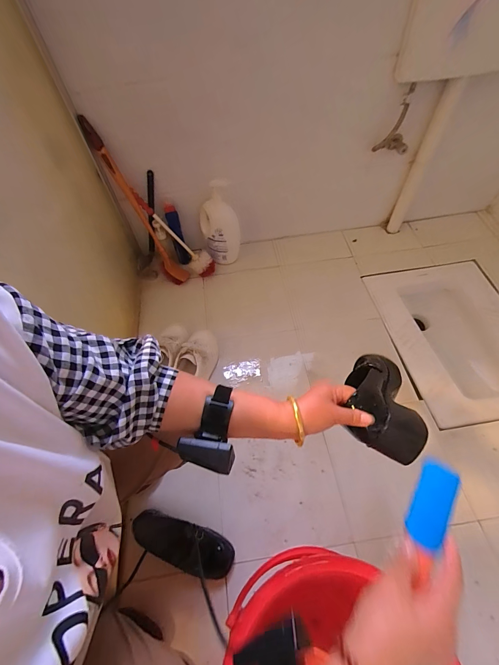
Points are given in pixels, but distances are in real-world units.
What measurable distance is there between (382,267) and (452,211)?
1.363 ft

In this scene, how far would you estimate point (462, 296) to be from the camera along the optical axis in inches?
43.69

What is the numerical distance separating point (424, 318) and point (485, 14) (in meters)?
0.869

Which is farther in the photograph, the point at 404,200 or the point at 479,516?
the point at 404,200

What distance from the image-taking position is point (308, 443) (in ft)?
2.684

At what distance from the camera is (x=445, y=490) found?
0.317 metres

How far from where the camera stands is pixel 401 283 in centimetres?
111.8

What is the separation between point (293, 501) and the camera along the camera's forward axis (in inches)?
29.36

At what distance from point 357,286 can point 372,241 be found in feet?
0.878

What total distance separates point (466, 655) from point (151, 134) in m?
1.456

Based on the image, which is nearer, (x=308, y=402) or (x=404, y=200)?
(x=308, y=402)

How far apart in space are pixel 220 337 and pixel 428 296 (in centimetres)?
81.9

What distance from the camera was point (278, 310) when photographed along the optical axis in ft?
3.518

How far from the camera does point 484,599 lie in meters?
0.639

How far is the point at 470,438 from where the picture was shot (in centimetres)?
81.5

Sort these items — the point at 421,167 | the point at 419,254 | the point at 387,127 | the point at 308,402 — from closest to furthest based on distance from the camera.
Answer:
the point at 308,402 → the point at 387,127 → the point at 421,167 → the point at 419,254

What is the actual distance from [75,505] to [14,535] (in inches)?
2.71

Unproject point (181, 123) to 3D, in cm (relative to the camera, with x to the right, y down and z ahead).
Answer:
(-18.4, -56.8, 80.4)

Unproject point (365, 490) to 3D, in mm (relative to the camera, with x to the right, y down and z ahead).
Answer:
(288, 393, 737)

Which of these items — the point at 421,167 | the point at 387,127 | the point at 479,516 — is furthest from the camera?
the point at 421,167

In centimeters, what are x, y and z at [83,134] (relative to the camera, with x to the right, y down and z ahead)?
(-45.5, -54.2, 81.3)

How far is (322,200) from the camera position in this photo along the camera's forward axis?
46.08 inches
